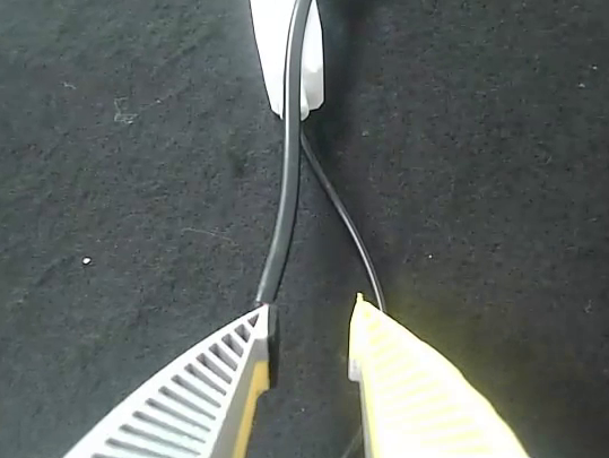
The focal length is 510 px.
### Estimate the camera's range to the spot at pixel (461, 264).
approximately 15.1 centimeters

### If I'm looking through this camera, how far away is the spot at pixel (550, 416)?
approximately 13.6 centimeters

### Looking at this photo, what's the depth of the spot at pixel (371, 135)?
approximately 16.7 centimeters

### How far off is the spot at pixel (325, 447) from whoever took this picture?
approximately 14.0 centimeters

